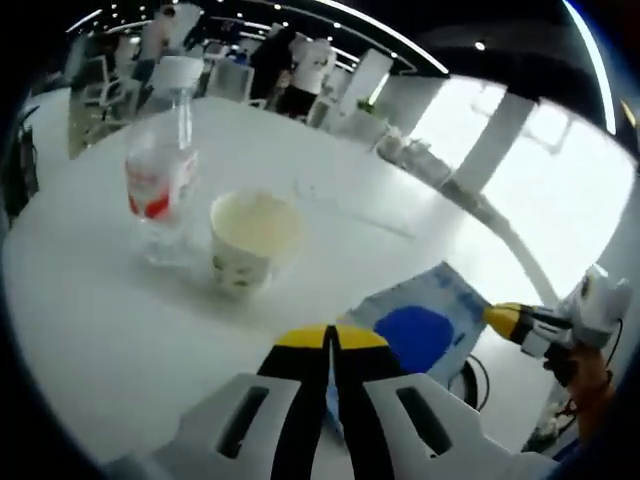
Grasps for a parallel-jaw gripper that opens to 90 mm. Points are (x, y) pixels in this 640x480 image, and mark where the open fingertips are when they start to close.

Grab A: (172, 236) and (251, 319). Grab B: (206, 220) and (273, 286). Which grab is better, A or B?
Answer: B

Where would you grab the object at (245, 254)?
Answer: [[198, 236], [296, 264]]

